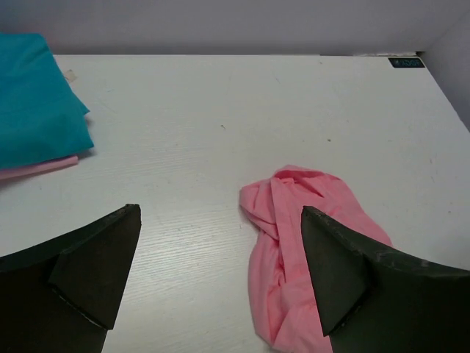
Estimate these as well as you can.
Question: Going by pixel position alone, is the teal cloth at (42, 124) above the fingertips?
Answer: Yep.

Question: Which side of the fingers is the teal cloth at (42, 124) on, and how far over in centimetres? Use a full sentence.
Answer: The TCP must translate sideways to align with the teal cloth, by 23cm to the left.

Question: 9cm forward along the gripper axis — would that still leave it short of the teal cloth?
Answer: Yep.

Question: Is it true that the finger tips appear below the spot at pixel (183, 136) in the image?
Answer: Yep.

